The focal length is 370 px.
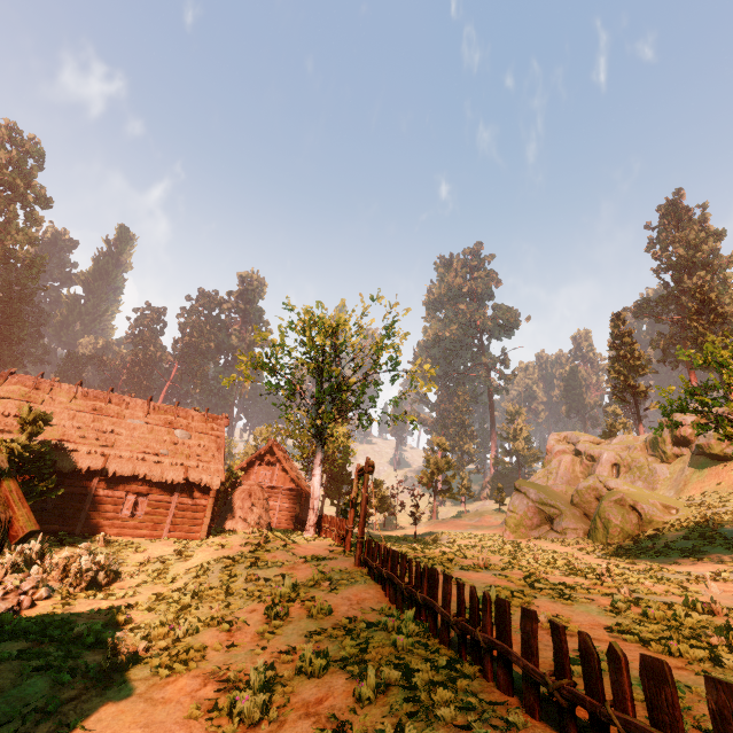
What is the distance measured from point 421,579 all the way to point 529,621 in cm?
385

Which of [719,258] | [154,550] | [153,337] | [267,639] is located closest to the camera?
[267,639]

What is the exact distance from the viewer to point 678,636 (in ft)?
26.0

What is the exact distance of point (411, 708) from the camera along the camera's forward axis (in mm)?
5149

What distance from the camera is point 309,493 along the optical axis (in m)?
35.4

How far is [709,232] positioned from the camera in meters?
56.6

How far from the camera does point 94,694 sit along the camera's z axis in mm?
6675

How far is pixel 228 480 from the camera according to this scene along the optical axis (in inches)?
1229

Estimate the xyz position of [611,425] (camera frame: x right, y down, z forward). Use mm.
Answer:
(36784, 8879, 55116)

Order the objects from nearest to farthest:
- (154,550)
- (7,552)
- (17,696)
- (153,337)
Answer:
(17,696), (7,552), (154,550), (153,337)

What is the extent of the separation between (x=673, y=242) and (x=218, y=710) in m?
78.9

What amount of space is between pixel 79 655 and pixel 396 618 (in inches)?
266

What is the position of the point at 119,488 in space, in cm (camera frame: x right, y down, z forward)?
(-1333, 660, 1976)

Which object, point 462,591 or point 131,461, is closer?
point 462,591

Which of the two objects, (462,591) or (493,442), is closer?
(462,591)

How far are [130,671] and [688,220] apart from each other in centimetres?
8609

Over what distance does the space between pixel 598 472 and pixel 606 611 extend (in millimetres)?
34022

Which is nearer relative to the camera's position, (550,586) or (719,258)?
(550,586)

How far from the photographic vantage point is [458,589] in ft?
22.8

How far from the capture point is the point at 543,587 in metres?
11.4

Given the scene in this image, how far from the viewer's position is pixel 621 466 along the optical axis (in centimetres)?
3731

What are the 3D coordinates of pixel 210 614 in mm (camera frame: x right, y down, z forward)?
(-4566, 7260, 10691)

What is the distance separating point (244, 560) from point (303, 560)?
2.47m
